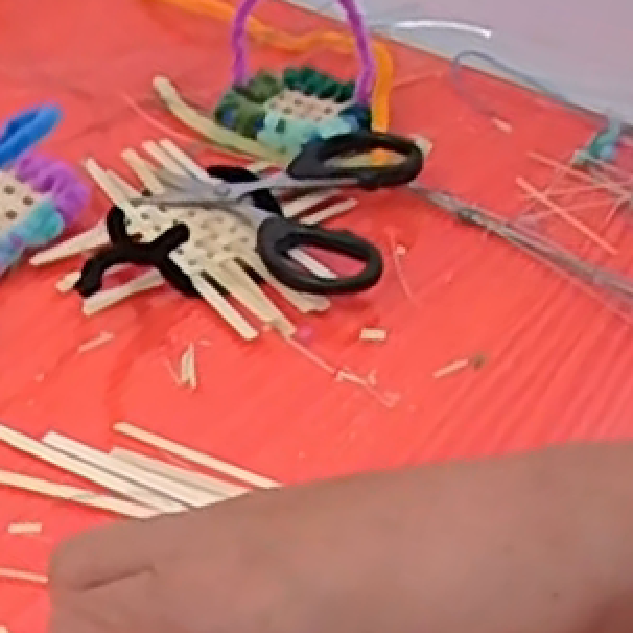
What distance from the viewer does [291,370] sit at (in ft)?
1.363

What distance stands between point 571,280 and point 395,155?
0.283 feet

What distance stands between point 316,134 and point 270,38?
9.6 cm

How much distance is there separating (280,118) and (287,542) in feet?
0.904

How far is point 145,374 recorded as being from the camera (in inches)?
16.26

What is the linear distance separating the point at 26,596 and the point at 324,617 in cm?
12.6

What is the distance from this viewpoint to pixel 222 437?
388mm

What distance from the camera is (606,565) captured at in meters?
0.248

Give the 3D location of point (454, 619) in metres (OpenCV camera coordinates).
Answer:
(0.029, 0.063, 0.244)

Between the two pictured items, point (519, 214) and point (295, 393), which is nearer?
point (295, 393)

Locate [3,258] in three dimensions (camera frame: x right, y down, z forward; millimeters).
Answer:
(-116, -21, 446)

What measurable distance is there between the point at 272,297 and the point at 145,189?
0.272ft

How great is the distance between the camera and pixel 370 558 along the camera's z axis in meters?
0.254

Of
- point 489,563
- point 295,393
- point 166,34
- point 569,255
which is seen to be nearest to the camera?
point 489,563

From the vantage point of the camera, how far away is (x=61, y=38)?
1.981 ft

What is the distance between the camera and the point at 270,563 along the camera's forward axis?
0.257 metres

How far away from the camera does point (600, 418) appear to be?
41.6 cm

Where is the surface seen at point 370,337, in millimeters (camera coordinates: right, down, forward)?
(19, 8, 429)

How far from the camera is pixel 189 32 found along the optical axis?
23.09 inches

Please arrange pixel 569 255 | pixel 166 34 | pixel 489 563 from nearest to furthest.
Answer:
pixel 489 563, pixel 569 255, pixel 166 34

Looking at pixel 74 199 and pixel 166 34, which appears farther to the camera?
pixel 166 34

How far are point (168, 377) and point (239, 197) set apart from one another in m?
0.092

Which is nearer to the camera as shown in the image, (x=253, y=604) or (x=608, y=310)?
(x=253, y=604)
